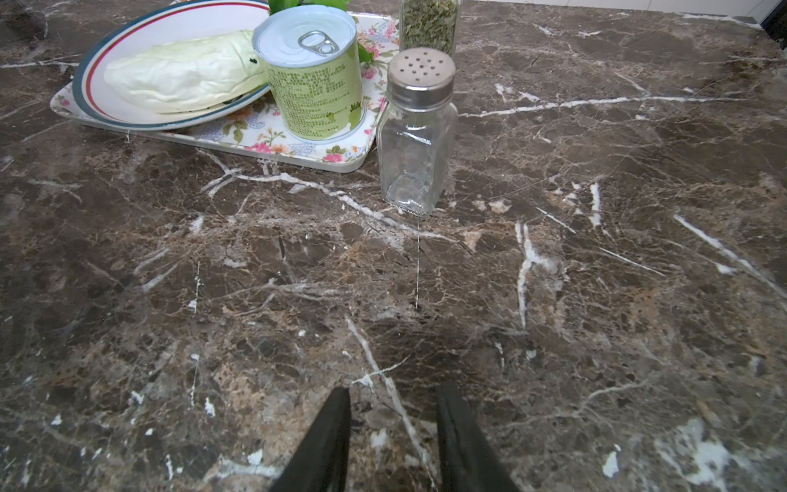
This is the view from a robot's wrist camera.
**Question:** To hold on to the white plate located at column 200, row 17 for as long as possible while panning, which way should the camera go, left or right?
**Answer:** left

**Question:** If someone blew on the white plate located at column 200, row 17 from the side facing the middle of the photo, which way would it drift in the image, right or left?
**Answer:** left

